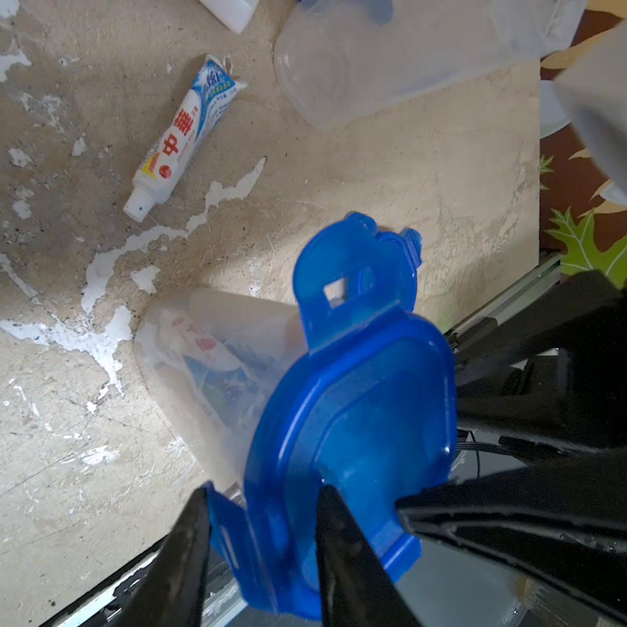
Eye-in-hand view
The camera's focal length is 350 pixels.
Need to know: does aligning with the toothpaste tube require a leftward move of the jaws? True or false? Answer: True
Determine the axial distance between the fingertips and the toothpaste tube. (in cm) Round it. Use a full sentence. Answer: Only counting the approach direction, the toothpaste tube is forward of the fingertip plane by 14 centimetres.
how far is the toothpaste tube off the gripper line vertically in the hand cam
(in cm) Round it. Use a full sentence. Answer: The up/down offset of the toothpaste tube from the tool axis, in the tool frame, is 8 centimetres up.
